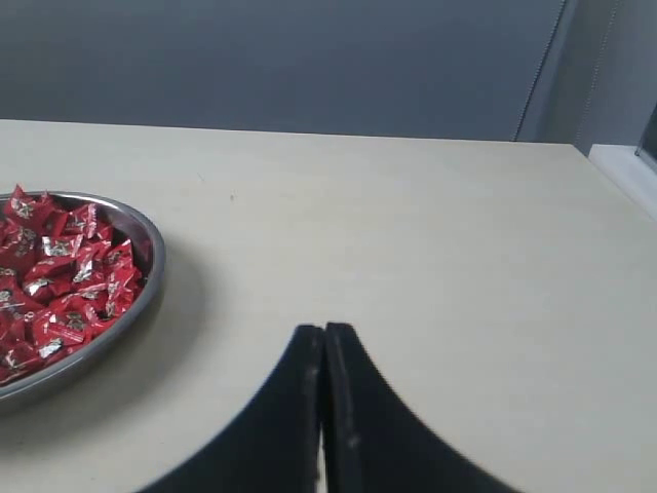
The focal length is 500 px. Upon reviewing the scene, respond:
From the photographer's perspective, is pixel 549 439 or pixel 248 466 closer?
pixel 248 466

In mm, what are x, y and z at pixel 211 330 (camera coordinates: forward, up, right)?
(370, -77, -84)

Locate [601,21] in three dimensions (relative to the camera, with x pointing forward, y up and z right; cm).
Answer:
(81.1, 32.5, 43.5)

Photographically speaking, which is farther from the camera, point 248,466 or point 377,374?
point 377,374

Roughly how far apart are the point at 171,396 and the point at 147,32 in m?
0.62

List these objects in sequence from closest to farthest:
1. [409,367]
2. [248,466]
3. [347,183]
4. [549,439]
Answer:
[248,466] < [549,439] < [409,367] < [347,183]

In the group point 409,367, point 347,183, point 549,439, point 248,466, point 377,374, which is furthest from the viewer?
point 347,183

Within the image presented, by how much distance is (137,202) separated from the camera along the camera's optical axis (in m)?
0.51

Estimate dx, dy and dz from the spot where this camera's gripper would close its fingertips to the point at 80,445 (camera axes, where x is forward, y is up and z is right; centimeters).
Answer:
(17.2, -9.4, -14.1)

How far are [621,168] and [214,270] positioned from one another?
501mm

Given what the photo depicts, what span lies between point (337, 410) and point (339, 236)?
1.300ft

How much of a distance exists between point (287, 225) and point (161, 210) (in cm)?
12.6

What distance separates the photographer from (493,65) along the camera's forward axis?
0.85m

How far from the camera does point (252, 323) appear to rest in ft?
1.24

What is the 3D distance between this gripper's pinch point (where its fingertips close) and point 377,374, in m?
0.03

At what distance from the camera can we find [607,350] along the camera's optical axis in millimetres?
378

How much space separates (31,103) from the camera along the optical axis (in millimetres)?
801

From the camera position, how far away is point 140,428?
30.2 cm

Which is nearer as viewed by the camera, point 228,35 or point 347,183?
point 347,183

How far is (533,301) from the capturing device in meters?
0.42

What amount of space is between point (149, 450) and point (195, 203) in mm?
267

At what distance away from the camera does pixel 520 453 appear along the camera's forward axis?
305mm

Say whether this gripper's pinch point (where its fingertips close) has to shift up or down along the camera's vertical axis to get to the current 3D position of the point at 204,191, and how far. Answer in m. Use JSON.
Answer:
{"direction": "up", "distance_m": 0.067}

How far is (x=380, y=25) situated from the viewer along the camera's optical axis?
79.6 centimetres

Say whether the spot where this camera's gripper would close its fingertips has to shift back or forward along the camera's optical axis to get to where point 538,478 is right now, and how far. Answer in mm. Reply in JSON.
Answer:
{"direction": "forward", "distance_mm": 173}

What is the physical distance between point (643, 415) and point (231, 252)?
329 mm

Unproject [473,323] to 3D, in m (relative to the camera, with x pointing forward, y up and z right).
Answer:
(0.393, -0.076, 0.113)
